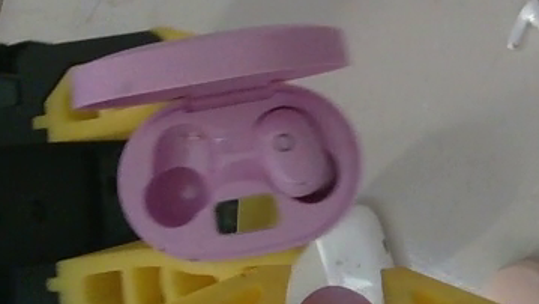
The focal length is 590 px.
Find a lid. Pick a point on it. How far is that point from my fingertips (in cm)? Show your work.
Where the fingertips would meet: pixel (338, 295), depth ≈ 9.4 cm
Lid: pixel (221, 62), depth ≈ 11.0 cm
Forward = object depth - fingertip depth = 11.0 - 9.4 = 1.6 cm
Right of the fingertips ≈ -2.2 cm
Down from the fingertips ≈ -3.8 cm
Distance = √(forward² + right² + down²) = √(1.6² + (-2.2)² + (-3.8)²) = 4.7 cm
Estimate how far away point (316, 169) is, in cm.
13.8
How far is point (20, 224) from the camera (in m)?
0.163
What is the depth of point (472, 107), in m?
0.344
